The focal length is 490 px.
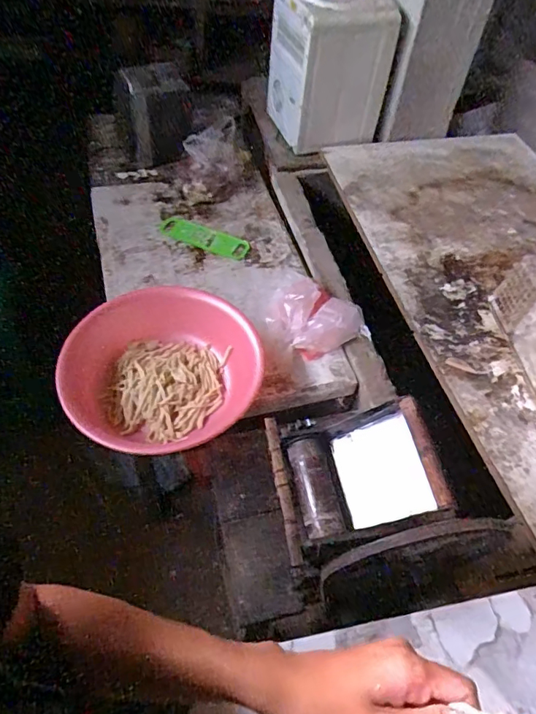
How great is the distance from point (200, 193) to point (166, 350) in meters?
0.622

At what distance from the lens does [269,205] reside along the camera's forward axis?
1581 millimetres

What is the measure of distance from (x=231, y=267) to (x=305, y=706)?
1.183 m

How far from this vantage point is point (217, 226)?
1.496m

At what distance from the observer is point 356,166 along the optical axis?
1.711 m

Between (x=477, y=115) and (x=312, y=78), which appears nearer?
(x=312, y=78)

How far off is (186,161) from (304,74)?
56.2cm

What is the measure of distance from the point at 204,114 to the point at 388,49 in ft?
2.168

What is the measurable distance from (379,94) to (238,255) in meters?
0.915

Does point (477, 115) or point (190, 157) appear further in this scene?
point (477, 115)

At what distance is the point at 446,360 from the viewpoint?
1.188m

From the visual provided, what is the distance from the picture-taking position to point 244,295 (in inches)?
53.70

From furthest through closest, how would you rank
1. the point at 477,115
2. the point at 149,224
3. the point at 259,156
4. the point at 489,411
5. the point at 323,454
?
the point at 477,115 → the point at 259,156 → the point at 149,224 → the point at 489,411 → the point at 323,454

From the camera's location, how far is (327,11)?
150.4 cm

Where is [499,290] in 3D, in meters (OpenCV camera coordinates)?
(0.595, -0.172, 1.273)

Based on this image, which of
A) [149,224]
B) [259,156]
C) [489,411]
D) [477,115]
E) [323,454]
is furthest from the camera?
[477,115]

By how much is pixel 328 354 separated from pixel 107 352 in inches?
20.73

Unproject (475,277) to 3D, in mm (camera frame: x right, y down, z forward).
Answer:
(573, -219, 1369)

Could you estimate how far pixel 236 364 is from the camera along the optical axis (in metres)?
1.150

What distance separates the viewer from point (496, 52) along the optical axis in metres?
1.757

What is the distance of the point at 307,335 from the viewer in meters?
1.191

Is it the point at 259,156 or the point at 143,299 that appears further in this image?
the point at 259,156

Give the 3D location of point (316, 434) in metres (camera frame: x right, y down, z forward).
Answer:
(0.076, 0.122, 0.772)
